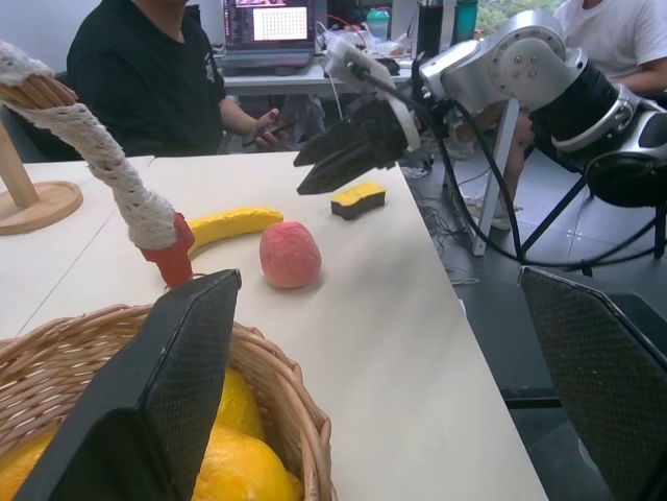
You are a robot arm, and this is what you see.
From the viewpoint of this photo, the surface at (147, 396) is 6 cm away.
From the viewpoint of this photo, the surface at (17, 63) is 13 cm away.
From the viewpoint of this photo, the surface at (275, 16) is 134 cm away.
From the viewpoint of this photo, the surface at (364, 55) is 32 cm away.
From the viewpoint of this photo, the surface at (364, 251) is 46 cm away.
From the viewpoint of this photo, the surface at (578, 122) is 33 cm away.
